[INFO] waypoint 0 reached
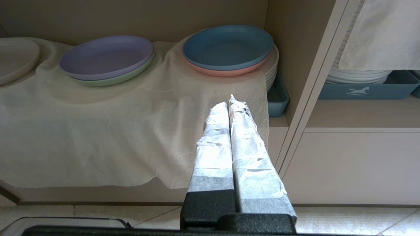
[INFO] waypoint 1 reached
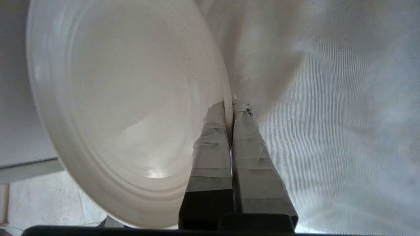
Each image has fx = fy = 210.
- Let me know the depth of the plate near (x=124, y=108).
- 19.1 cm
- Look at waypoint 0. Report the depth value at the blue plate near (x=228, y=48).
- 50.0 cm
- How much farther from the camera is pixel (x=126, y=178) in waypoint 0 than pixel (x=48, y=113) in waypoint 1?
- 33.0 cm
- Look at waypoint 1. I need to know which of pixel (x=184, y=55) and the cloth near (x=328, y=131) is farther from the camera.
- Pixel (x=184, y=55)
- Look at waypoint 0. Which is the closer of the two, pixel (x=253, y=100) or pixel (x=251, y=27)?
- Pixel (x=253, y=100)
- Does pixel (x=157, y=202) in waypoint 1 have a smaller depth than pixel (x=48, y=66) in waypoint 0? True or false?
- True
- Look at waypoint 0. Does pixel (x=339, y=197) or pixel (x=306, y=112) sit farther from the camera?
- Pixel (x=339, y=197)
